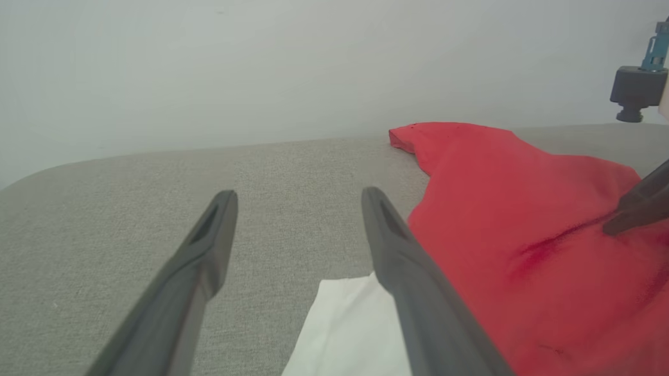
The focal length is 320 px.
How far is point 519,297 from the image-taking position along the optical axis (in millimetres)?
226

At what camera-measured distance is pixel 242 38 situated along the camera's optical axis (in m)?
0.514

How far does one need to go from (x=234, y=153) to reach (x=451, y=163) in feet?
0.898

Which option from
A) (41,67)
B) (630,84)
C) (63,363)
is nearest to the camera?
(63,363)

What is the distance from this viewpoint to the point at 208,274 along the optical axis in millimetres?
76

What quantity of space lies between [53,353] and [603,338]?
353 mm

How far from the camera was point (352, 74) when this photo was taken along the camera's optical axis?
58.3cm

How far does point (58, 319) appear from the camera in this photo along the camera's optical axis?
0.208 metres

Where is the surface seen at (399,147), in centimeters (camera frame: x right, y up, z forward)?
(8.5, 5.5, 42.7)

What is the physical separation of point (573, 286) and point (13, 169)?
89.2 centimetres

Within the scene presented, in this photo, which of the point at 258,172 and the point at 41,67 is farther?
the point at 41,67

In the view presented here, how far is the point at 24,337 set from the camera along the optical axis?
0.196 meters

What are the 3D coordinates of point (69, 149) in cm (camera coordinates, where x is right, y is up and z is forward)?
(-52.0, 7.6, 56.8)

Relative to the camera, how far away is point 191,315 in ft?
0.218

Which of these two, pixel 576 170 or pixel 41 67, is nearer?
pixel 576 170

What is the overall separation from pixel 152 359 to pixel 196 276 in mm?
19

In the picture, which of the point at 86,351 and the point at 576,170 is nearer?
the point at 86,351

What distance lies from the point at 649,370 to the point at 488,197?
0.159 metres

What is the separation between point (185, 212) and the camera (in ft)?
0.995

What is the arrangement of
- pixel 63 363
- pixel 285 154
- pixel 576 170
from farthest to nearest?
pixel 285 154 > pixel 576 170 > pixel 63 363

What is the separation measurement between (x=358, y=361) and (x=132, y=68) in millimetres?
574

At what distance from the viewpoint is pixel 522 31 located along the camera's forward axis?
596 millimetres

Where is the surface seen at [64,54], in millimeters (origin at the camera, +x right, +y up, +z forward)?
(-453, 225, 475)
